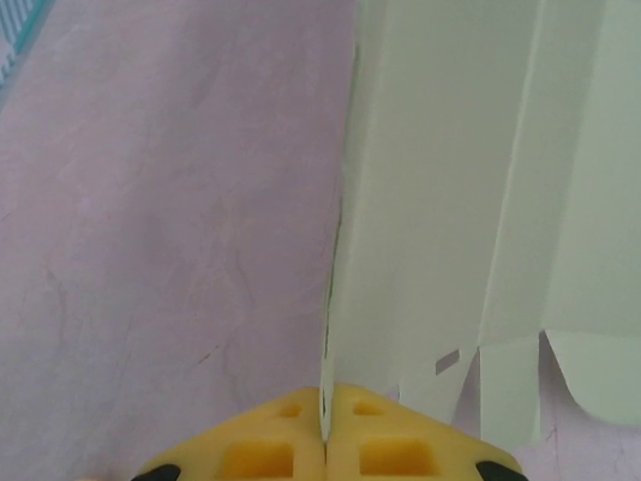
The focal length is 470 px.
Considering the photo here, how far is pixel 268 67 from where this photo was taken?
1.100 feet

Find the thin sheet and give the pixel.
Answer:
[485, 162]

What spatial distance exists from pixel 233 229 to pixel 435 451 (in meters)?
0.251

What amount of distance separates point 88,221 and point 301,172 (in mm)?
160

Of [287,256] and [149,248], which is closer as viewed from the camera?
[287,256]

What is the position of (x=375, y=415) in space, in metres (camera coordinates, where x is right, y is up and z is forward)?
(0.009, -0.029, 0.078)

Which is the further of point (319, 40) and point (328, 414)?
point (319, 40)

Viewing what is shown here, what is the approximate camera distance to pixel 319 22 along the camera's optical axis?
0.335m

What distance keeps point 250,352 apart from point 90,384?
0.358 feet

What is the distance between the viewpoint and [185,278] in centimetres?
30.2

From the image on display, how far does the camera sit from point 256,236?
0.298 metres

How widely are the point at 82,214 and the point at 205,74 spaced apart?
0.136 m

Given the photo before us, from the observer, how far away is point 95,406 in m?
0.292

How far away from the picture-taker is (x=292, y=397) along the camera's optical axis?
0.279 ft

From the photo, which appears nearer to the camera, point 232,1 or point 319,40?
point 319,40

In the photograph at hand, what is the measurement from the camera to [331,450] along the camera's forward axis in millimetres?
67

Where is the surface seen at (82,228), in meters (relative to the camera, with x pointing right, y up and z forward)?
(-0.170, 0.009, 0.335)

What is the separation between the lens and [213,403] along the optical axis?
10.79 inches
